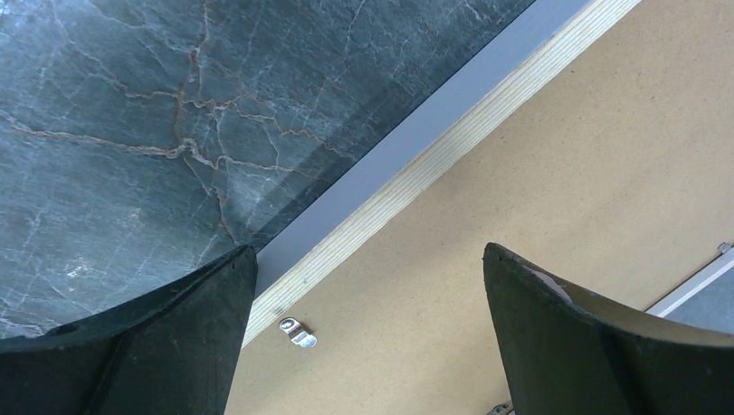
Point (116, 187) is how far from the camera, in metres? about 0.123 metres
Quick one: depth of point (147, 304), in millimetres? about 91 millimetres
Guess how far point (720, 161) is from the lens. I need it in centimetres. about 23.7 centimetres
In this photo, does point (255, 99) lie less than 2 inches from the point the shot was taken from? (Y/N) N
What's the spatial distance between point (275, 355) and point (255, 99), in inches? about 4.6 inches
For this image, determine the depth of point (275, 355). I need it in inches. about 7.1 inches
